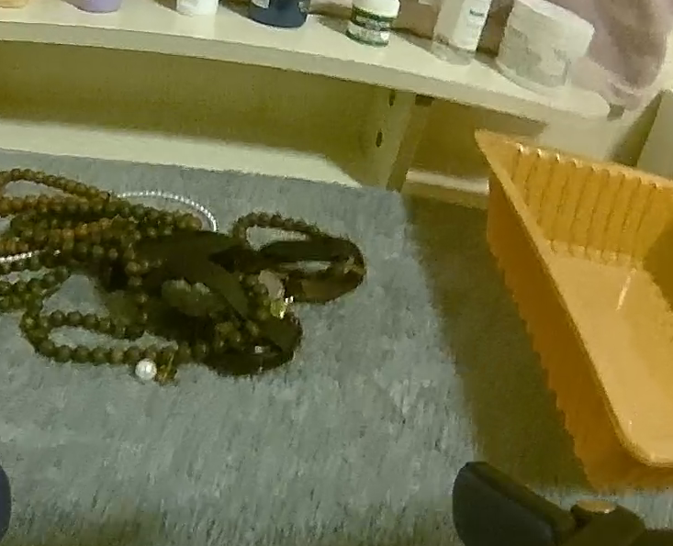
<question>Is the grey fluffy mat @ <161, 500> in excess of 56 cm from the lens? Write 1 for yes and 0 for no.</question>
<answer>0</answer>
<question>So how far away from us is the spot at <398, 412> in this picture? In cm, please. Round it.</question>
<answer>It's roughly 33 cm from the lens.</answer>
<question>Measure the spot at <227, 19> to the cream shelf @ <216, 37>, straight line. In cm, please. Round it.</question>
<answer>4 cm</answer>
